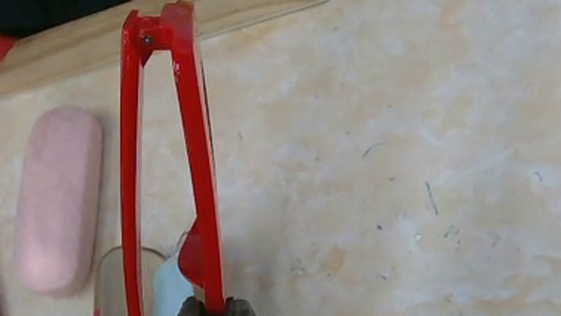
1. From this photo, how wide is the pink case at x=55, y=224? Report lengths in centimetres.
6.2
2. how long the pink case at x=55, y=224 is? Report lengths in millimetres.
154
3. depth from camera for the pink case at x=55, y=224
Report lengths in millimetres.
448
